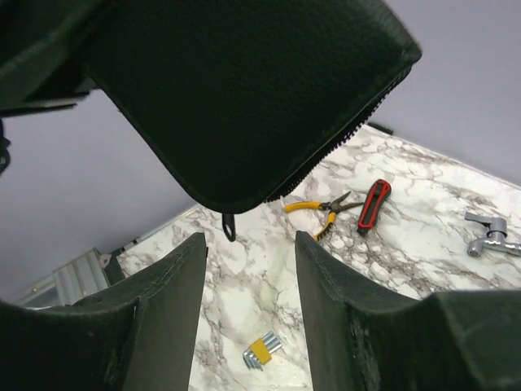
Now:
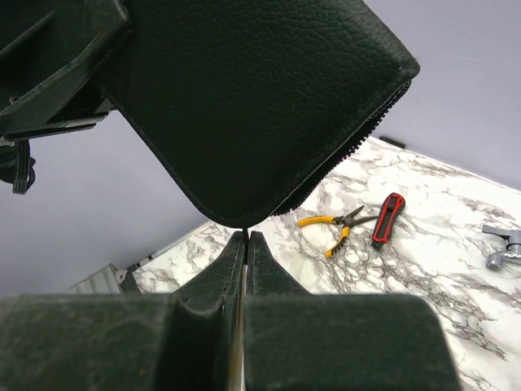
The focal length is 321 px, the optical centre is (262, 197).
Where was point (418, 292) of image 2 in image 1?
[401, 278]
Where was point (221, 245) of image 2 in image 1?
[206, 230]
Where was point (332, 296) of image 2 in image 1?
on the gripper
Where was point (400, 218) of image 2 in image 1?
[386, 205]
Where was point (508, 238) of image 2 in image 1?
[489, 225]
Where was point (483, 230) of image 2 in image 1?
[466, 218]
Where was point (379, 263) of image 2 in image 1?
[364, 249]
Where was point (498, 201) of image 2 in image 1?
[481, 189]
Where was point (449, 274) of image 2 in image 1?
[431, 260]
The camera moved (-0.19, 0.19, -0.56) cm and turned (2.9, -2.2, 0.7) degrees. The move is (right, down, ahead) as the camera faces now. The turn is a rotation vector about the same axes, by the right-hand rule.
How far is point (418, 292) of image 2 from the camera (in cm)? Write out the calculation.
In image 1: (401, 278)
Lens distortion: small
With the camera's turn undone = (401, 278) rotated by (-2.9, 2.2, -0.7) degrees = (419, 295)
Shift in y = 295 - 292 = 3 px, too small to triangulate
Estimated depth ≈ 51.9 cm
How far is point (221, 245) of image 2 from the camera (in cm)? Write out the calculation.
In image 1: (206, 230)
Lens distortion: small
With the camera's turn undone = (206, 230) rotated by (-2.9, 2.2, -0.7) degrees = (219, 247)
Shift in x = 219 - 221 = -2 px, too small to triangulate
Estimated depth ≈ 69.4 cm
